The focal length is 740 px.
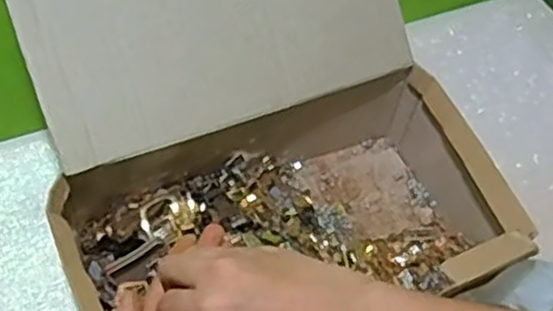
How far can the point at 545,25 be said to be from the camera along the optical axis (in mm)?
844

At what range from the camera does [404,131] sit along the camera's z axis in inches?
28.38

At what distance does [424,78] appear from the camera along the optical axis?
0.651 m

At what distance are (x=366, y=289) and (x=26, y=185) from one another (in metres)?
0.404

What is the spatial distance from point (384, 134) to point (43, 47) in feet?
1.109

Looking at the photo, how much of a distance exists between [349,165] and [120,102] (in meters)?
0.244

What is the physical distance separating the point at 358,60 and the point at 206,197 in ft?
0.580

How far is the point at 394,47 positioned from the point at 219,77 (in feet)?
0.524

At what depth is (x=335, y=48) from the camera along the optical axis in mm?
635

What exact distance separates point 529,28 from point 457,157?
0.297 metres

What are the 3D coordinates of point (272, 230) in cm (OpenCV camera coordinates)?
(-0.3, 6.4, 62.7)

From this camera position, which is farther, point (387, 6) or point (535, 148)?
point (535, 148)

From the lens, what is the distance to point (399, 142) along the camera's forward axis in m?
0.727

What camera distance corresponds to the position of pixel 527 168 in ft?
2.353

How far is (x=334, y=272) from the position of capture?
0.392m

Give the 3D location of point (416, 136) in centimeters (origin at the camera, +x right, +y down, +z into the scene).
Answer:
(13.2, -1.8, 70.2)

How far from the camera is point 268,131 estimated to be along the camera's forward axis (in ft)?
2.112

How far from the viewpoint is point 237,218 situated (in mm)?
610

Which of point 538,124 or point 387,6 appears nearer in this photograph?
point 387,6

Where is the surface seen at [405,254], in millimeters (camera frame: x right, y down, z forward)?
(109, 84, 627)
